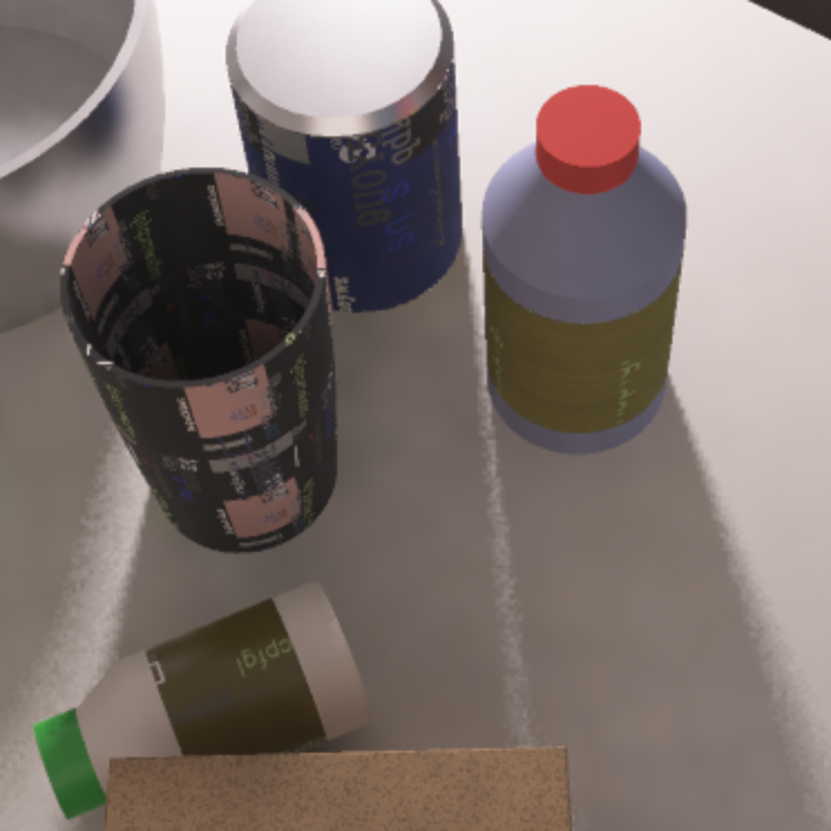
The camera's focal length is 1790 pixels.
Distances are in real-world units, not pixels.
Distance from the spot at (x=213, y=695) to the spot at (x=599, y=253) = 17.2 centimetres
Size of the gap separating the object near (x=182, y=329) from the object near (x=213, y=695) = 2.8 centimetres
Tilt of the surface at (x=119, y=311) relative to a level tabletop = 87 deg
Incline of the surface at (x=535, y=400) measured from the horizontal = 90 deg
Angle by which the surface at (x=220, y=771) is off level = 0 deg
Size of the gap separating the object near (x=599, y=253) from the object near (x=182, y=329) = 5.1 centimetres
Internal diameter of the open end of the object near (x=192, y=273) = 7.2 centimetres
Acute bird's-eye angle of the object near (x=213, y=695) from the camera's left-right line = 23 deg
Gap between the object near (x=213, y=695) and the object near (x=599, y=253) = 9.2 centimetres
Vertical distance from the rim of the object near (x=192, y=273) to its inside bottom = 11.7 centimetres
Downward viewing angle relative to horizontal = 60 deg
